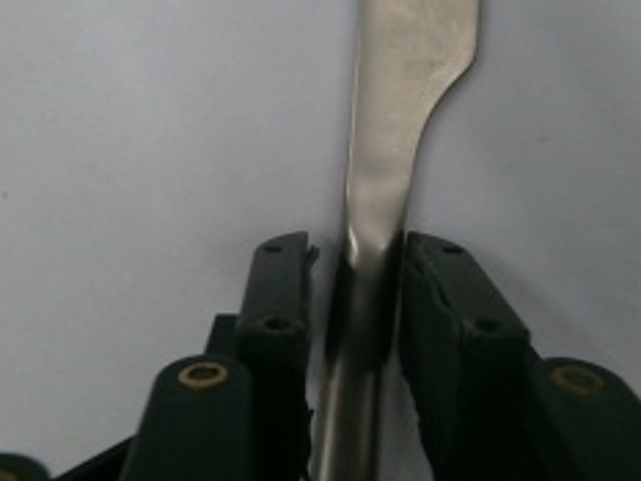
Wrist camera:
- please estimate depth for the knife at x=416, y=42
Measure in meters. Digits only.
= 0.106
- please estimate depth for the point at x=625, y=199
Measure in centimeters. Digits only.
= 11.0
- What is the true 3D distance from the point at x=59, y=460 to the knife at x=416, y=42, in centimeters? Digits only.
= 10.4
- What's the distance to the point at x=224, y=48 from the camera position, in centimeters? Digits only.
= 10.8
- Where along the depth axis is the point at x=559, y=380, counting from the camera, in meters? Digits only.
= 0.067
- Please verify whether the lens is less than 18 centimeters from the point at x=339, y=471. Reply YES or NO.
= YES
